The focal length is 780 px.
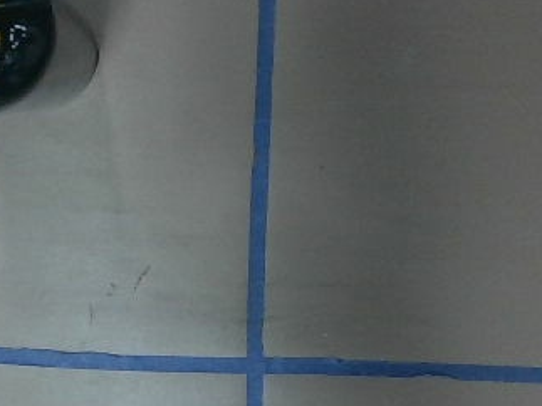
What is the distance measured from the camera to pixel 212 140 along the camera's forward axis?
0.458 m

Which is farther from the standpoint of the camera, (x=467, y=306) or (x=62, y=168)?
(x=467, y=306)

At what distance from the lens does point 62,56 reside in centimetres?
33.1

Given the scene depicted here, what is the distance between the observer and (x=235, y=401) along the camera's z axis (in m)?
0.477

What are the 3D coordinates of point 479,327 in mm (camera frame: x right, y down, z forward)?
(123, 74, 485)

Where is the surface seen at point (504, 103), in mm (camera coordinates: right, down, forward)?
(135, -59, 471)

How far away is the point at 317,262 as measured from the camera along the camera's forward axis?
0.472 m

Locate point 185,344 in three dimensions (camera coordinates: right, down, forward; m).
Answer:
(-0.052, 0.086, 0.470)

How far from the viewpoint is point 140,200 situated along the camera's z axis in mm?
458

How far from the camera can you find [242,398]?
1.565 feet

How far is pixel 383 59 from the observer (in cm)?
46.2

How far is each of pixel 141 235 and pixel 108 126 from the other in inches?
2.69

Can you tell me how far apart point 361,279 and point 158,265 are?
4.79 inches

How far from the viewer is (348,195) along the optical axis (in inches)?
18.47

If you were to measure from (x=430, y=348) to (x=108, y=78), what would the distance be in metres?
0.251

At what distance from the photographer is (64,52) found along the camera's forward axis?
334mm

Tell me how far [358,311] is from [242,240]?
0.081 metres

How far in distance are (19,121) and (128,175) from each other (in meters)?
0.072

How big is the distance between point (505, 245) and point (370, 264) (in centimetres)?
8.0
